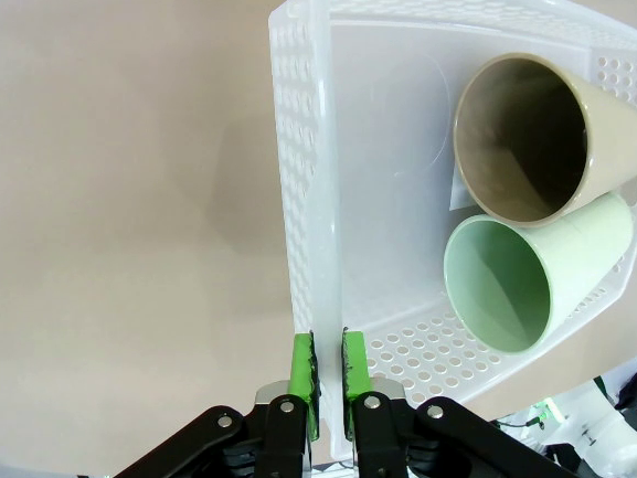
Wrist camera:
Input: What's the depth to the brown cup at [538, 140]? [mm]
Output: It's about 237 mm away.
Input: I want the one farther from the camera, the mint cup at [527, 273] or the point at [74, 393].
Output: Looks like the point at [74, 393].
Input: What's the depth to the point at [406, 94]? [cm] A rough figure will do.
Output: 20 cm from the camera.
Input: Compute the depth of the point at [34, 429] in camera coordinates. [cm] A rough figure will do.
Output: About 29 cm.
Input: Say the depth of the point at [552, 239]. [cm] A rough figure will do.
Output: I'd estimate 18 cm.
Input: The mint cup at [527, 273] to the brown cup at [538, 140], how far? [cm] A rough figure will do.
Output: Around 9 cm.
